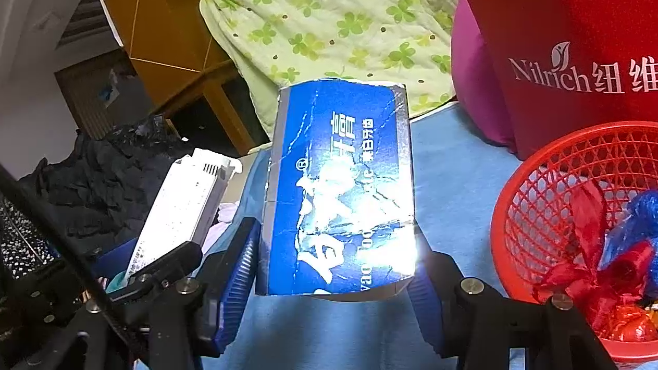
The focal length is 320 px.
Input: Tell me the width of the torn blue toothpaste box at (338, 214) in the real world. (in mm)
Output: roughly 53 millimetres
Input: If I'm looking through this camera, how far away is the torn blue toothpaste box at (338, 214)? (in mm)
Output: roughly 106 millimetres
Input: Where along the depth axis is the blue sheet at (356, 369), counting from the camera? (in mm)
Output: roughly 280 millimetres
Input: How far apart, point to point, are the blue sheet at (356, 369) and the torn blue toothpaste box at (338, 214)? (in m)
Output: roughly 0.286 metres
